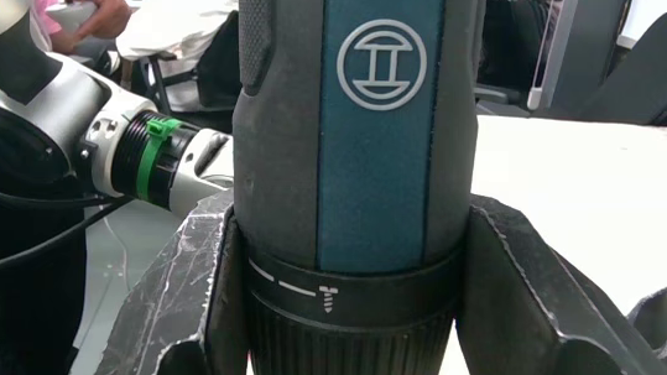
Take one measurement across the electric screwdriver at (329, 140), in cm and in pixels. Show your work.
Physical size ~ 3.6 cm
Endpoints: (235, 139), (474, 144)
Size in the image = sqrt((474 - 235)**2 + (144 - 139)**2) = 239 px
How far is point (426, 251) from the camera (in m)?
0.072
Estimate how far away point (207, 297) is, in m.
0.061
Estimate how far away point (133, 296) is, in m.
0.063
